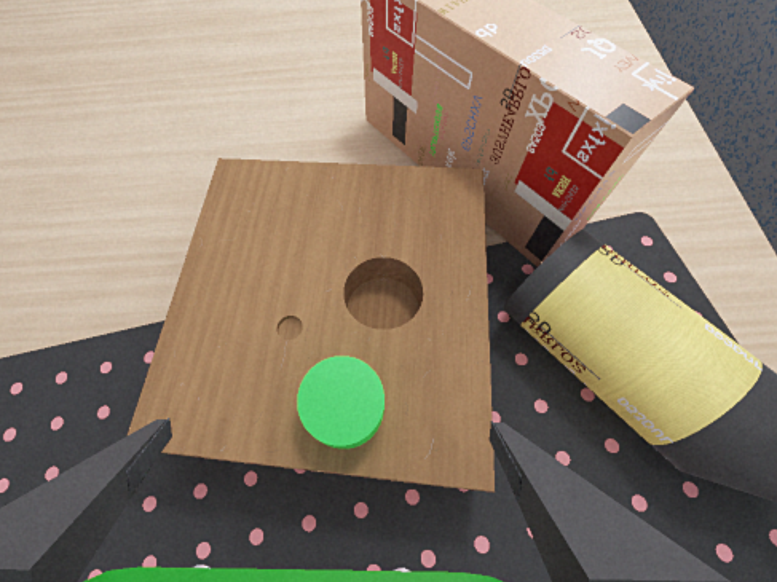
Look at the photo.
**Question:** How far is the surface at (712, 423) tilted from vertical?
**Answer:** about 50 degrees

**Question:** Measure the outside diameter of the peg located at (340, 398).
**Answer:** about 0.043m

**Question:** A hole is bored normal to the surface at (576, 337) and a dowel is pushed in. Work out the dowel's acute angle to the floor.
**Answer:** about 29 degrees

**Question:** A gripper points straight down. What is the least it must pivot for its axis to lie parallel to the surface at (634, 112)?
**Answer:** about 90 degrees

